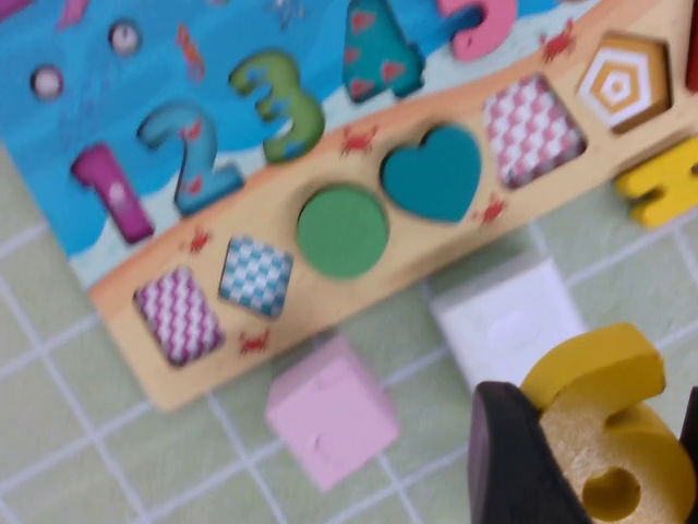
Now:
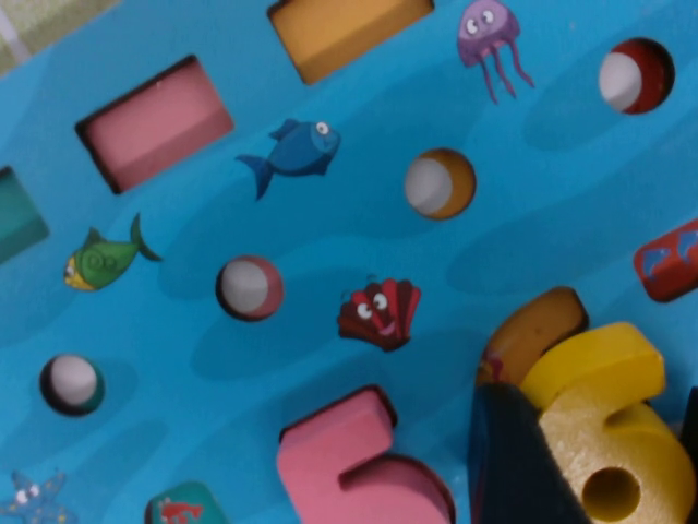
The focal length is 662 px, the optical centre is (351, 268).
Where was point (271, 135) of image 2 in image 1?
out of view
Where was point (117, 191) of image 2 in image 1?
out of view
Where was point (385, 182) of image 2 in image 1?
out of view
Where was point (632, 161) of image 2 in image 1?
out of view
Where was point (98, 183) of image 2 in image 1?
out of view
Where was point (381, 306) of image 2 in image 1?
out of view
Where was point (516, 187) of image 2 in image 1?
out of view
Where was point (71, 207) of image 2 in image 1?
out of view
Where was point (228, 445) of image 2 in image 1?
out of view
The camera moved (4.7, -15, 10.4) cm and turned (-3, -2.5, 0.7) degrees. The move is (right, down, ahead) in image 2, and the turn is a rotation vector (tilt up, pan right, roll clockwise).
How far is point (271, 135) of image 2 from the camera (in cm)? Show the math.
Match in image 1: out of view, so can't triangulate
Estimated depth ≈ 11.8 cm
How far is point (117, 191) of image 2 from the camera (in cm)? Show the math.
Match in image 1: out of view, so can't triangulate
Estimated depth ≈ 12.2 cm
